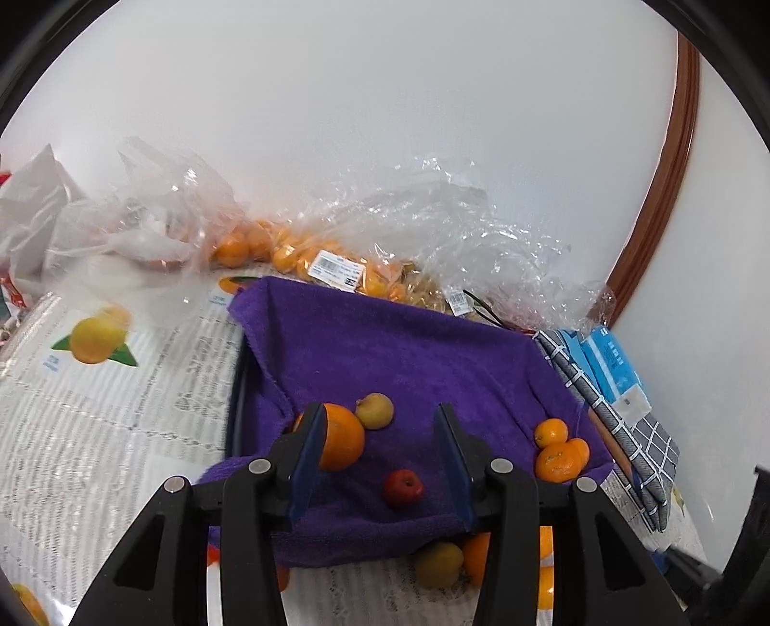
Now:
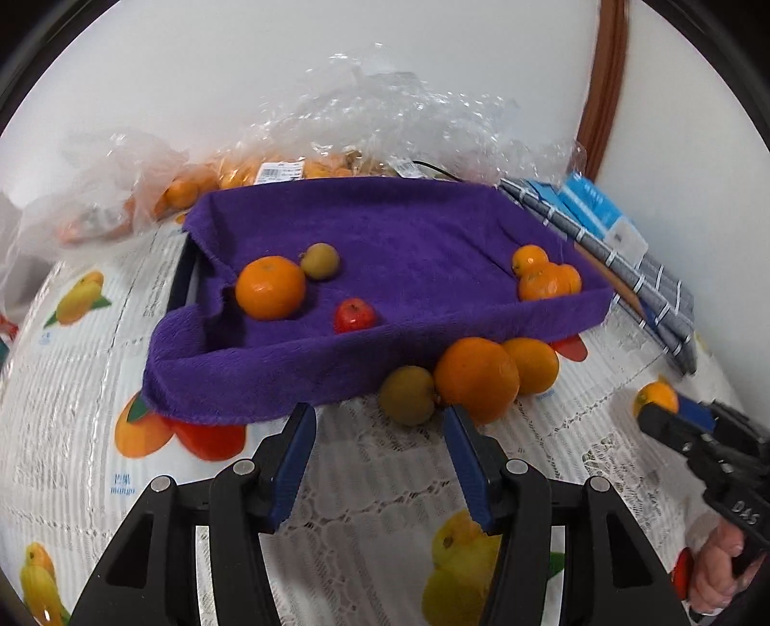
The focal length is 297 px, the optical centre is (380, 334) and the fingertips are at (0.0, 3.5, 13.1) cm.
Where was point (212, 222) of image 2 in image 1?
[268, 324]
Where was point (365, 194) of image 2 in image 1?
[417, 326]
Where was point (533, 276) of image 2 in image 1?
[553, 456]
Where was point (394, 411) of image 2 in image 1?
[424, 578]
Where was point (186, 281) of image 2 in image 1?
[236, 398]
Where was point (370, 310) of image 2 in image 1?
[419, 483]
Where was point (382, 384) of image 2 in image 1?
[418, 553]
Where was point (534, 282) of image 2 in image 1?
[552, 462]
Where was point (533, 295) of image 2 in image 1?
[549, 475]
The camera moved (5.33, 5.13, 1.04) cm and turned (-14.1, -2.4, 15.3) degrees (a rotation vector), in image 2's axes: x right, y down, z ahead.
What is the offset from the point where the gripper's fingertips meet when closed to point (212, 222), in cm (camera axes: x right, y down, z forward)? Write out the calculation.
Match in image 1: (268, 324)
Lens distortion: too large to triangulate
Depth ≈ 19.6 cm
Right of the camera ≈ -13.4 cm
Down from the camera ≈ -8.9 cm
Offset = (right, down, depth) − fingertips = (-13.4, -8.9, 19.6) − (0.0, 3.5, 13.1) = (-13.4, -12.4, 6.5) cm
Between the fingers? no
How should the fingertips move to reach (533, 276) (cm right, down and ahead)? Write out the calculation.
Match in image 1: (553, 456)
Lens distortion: too large to triangulate
Depth ≈ 19.7 cm
Right of the camera ≈ 11.4 cm
Down from the camera ≈ -4.3 cm
Offset = (right, down, depth) − fingertips = (11.4, -4.3, 19.7) − (0.0, 3.5, 13.1) = (11.4, -7.8, 6.6) cm
Between the fingers? no
